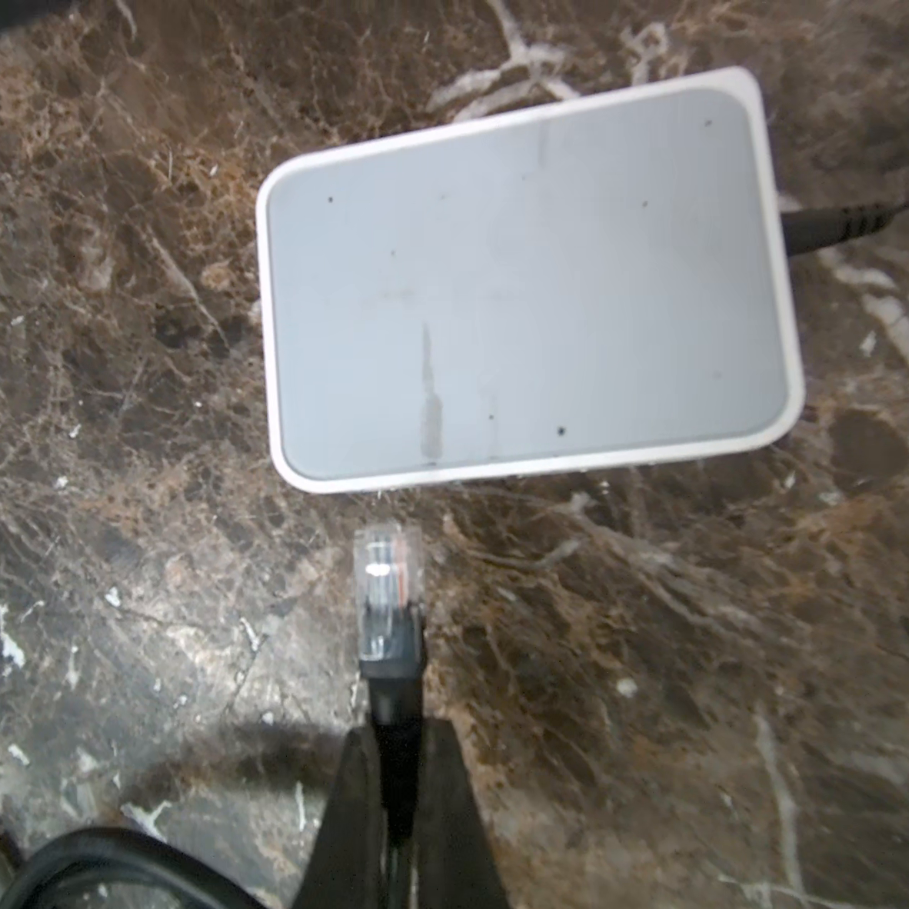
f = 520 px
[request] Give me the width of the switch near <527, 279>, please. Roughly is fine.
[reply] Close to 7 centimeters.
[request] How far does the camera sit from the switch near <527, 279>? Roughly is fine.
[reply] Maybe 11 centimeters.
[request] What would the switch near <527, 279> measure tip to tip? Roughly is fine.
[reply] 11 centimeters.
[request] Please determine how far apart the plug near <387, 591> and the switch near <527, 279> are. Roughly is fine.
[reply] About 7 centimeters.
